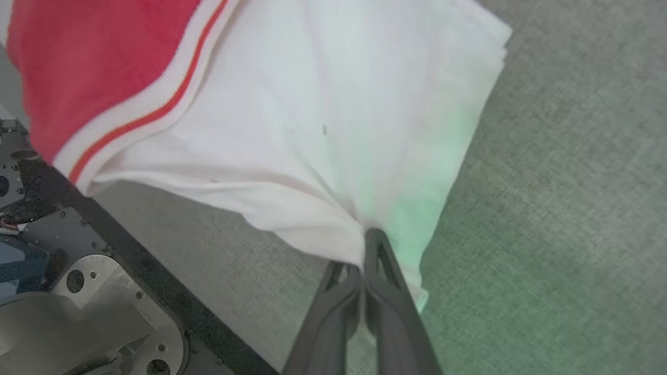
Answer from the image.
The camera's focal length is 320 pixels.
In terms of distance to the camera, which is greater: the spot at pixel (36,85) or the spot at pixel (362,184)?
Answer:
The spot at pixel (36,85).
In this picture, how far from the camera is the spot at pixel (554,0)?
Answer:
About 9.1 cm.
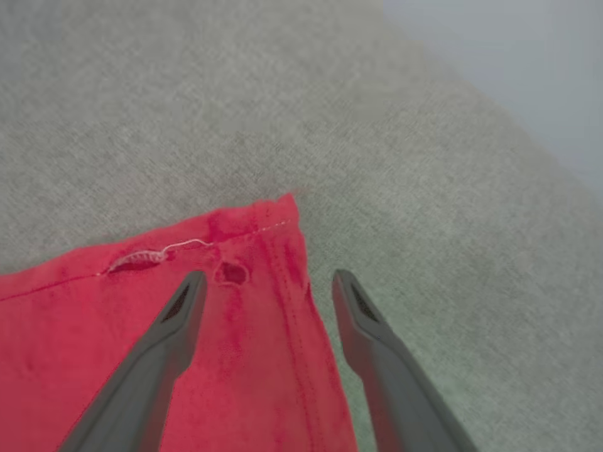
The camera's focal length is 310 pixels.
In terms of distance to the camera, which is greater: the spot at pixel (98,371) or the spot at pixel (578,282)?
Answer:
The spot at pixel (578,282).
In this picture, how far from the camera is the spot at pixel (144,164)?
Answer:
About 14.9 cm.
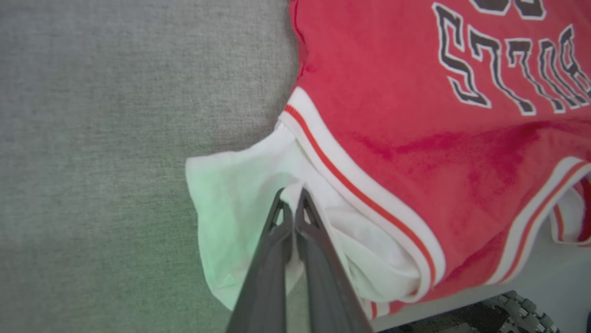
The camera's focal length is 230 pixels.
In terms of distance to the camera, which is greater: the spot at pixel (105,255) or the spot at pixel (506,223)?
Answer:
The spot at pixel (506,223).
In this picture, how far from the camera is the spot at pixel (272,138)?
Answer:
About 11.8 cm.
